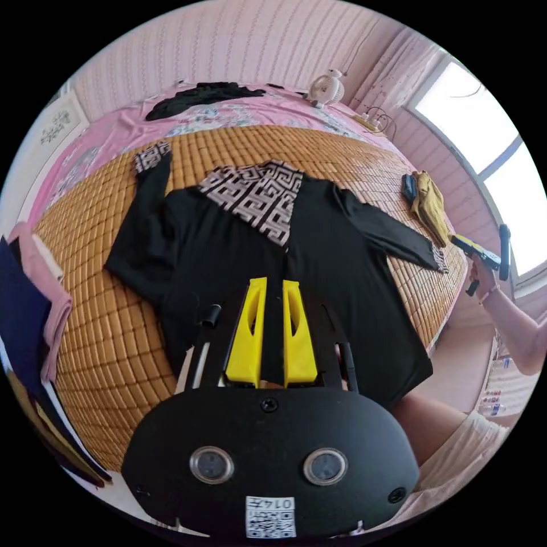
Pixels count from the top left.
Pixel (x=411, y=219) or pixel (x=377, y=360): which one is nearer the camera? pixel (x=377, y=360)
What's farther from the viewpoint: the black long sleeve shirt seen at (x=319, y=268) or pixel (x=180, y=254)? the black long sleeve shirt seen at (x=319, y=268)
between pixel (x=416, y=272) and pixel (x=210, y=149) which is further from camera pixel (x=416, y=272)
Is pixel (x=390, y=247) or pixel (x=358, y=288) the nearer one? pixel (x=358, y=288)
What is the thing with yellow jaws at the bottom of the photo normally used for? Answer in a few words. Gripping and picking things up
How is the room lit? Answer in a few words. Bright daylight from a window
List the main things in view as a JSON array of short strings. ["black garment with patterned collar", "woven brown mat", "pink bedding", "folded clothes", "window", "curtain", "gripper with yellow jaws", "person's arm"]
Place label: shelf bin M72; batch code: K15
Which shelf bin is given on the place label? The place label gives shelf bin M72.
